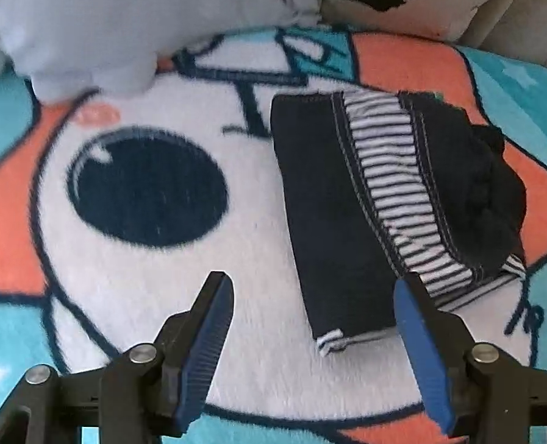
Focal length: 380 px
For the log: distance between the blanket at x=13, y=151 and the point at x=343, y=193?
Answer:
23.3 centimetres
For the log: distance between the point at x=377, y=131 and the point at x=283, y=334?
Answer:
12.8 centimetres
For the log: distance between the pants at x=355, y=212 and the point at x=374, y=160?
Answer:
3.4 centimetres
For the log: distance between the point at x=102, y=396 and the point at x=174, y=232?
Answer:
15.7 centimetres
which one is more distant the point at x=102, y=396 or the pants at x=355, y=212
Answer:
the pants at x=355, y=212
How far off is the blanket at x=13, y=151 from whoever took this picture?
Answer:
22.3 centimetres
